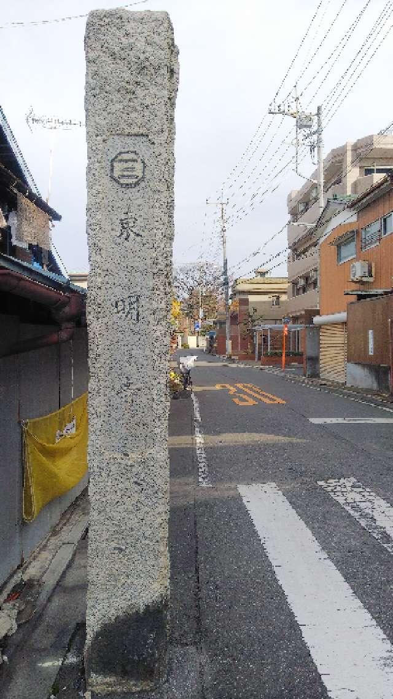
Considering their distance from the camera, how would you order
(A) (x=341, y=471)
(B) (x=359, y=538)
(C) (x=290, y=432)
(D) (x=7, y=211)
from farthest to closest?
(C) (x=290, y=432)
(D) (x=7, y=211)
(A) (x=341, y=471)
(B) (x=359, y=538)

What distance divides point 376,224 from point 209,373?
51.5 ft

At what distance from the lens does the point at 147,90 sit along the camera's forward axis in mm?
3371

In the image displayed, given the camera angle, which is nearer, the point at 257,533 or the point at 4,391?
the point at 4,391

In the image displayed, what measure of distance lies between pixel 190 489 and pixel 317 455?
3.15 m

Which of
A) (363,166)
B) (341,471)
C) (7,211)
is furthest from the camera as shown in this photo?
(363,166)

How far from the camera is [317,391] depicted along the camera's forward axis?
21531mm

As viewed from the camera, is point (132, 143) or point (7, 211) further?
point (7, 211)

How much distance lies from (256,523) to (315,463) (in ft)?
10.8

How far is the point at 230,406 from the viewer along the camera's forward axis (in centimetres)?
1711

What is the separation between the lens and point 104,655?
3.40m

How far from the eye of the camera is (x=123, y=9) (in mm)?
3381

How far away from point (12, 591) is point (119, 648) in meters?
1.84

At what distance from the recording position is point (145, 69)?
3.37 m

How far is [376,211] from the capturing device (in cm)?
2039

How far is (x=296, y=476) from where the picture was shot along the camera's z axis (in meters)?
8.30

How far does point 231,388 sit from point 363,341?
6035 millimetres

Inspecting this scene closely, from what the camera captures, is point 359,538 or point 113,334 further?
point 359,538

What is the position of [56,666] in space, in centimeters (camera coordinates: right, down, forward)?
(-101, 227, 370)

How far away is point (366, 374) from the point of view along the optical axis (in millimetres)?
21000

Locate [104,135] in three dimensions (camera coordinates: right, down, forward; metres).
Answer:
(-0.61, -1.40, 3.38)

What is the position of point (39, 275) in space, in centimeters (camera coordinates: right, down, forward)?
(-126, -59, 414)

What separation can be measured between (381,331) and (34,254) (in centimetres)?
1275
